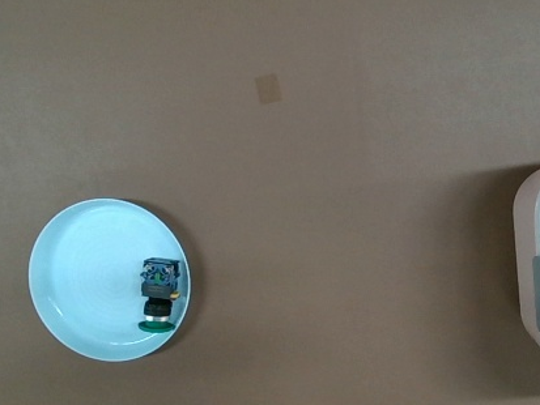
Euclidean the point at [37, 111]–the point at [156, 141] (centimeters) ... 14
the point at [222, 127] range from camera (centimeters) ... 56
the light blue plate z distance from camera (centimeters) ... 59
